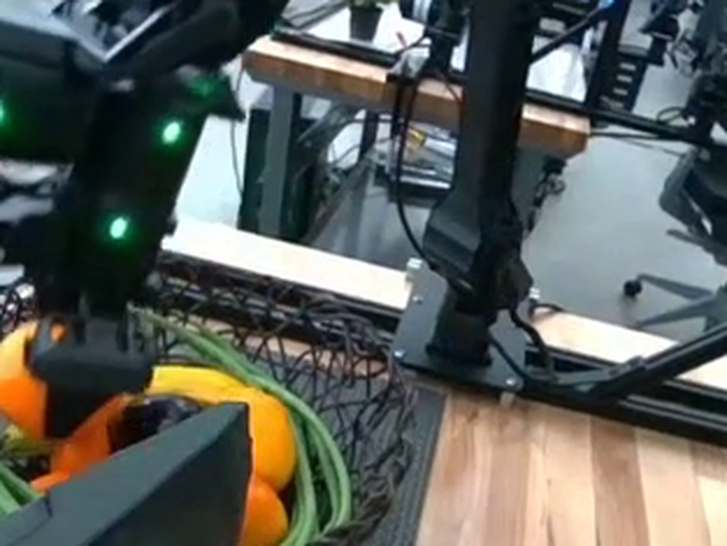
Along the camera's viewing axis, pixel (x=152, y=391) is 53.7 cm out.
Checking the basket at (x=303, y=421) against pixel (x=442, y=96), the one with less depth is the basket at (x=303, y=421).
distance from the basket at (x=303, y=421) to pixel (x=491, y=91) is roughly 27.5 cm
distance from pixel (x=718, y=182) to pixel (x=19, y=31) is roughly 230.7 cm
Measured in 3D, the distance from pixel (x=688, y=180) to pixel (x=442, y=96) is 115.6 cm.
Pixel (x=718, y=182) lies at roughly 227.5 cm from the camera.
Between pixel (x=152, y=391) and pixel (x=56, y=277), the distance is 14.5 cm.
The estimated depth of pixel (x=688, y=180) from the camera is 236.8 cm.
